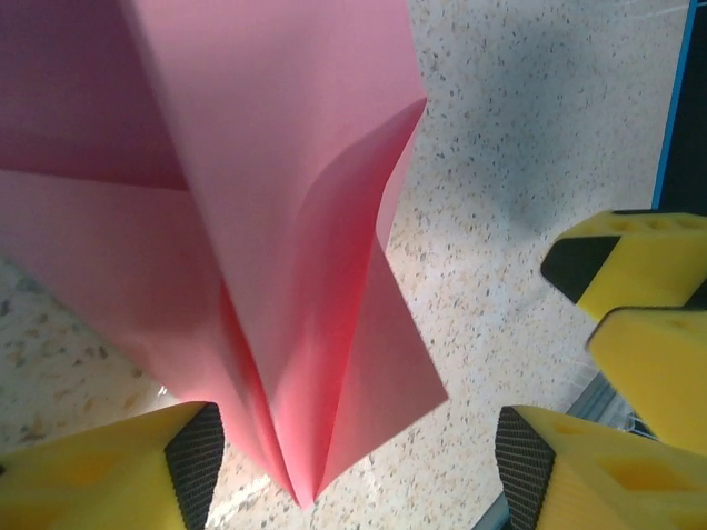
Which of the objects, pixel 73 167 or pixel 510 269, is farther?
pixel 510 269

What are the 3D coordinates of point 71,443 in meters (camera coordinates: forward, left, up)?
(0.070, 0.046, -0.029)

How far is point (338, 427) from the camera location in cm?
13.9

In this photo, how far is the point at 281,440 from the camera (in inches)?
5.01

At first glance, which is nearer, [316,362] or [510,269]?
[316,362]

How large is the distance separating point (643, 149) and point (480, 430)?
0.299 m

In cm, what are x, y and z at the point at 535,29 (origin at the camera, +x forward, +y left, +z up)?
(19.4, -8.2, 10.7)

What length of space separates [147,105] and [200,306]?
0.146 ft

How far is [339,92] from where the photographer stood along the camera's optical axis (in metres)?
0.120

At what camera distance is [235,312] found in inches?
4.28

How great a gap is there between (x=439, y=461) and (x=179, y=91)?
0.646 ft

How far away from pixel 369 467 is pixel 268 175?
0.122m

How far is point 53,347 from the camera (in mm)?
83

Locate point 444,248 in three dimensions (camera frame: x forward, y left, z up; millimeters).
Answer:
(175, -37, 7)

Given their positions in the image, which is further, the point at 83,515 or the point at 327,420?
the point at 327,420

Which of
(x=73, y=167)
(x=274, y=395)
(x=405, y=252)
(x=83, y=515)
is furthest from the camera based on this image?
(x=405, y=252)

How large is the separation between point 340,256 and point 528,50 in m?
0.139

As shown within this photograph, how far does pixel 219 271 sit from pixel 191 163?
0.026 meters

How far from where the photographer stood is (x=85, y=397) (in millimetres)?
89

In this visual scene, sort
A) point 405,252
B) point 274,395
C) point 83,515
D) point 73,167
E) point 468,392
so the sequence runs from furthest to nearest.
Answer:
point 468,392 > point 405,252 > point 274,395 > point 73,167 > point 83,515

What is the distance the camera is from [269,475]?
0.130 meters

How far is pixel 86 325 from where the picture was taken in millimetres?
86

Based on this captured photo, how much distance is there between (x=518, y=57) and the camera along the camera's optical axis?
18.8cm
